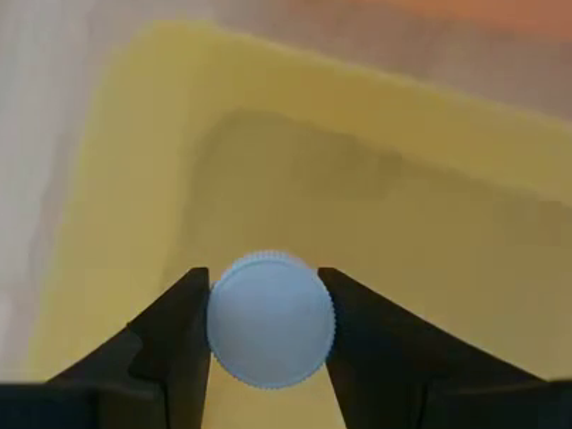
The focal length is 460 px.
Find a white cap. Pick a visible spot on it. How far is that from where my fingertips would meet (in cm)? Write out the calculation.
Where the fingertips would meet: at (267, 291), depth ≈ 11.0 cm
White cap: at (269, 299), depth ≈ 9.3 cm
Forward = object depth - fingertip depth = 9.3 - 11.0 = -1.7 cm
Right of the fingertips ≈ -0.1 cm
Down from the fingertips ≈ -0.1 cm
Distance = √(forward² + right² + down²) = √((-1.7)² + (-0.1)² + (-0.1)²) = 1.7 cm
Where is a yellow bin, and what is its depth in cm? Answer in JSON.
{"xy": [490, 208], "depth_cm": 14.5}
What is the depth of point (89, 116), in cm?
17.7
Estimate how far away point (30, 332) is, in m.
0.189
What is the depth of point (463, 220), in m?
0.147
